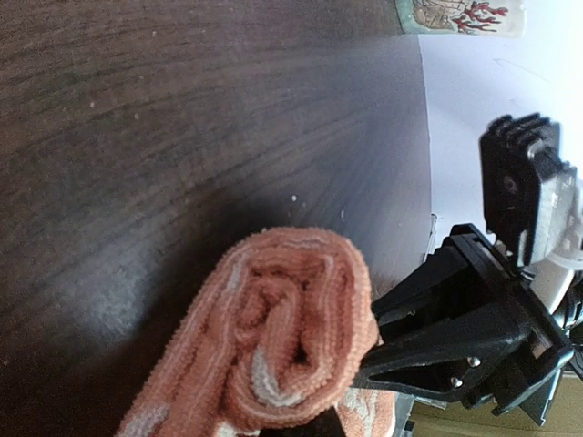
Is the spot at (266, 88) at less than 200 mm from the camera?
yes
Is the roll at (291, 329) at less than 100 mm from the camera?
yes
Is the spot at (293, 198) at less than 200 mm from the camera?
yes
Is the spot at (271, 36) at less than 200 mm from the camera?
yes
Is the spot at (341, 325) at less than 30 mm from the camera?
no
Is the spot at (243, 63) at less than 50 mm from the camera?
no
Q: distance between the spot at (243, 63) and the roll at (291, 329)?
77 mm
